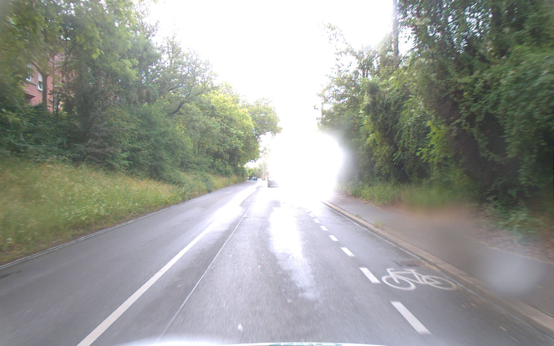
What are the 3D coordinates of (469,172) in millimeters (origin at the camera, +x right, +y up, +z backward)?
(4708, -49, -11677)

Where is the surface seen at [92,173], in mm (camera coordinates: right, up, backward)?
(-8160, -130, -20136)

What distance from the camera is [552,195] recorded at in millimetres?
10003

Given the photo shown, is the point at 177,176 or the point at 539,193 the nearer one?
the point at 539,193

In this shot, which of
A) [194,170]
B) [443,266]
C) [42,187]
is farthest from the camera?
[194,170]

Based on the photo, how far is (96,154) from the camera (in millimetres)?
21515

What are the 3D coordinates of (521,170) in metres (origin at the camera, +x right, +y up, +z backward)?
(4.80, -0.01, -9.31)

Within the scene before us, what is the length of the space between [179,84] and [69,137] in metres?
15.3

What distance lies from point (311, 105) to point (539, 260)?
21.6 meters

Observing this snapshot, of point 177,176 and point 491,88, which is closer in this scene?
point 491,88

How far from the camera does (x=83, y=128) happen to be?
67.7 ft

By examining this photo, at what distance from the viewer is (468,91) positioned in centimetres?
1018

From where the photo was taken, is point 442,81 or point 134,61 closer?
point 442,81

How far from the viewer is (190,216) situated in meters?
17.0

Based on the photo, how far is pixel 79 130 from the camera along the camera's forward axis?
20.3 m

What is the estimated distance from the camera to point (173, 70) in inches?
1257

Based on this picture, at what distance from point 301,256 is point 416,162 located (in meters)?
12.0

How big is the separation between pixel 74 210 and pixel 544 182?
11.7m

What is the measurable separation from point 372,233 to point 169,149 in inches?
914

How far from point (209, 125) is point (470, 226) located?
35087 mm

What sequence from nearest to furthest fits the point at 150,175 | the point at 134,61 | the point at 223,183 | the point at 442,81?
the point at 442,81 < the point at 134,61 < the point at 150,175 < the point at 223,183

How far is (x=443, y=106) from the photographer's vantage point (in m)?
11.1

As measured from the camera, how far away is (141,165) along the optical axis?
25.6 m
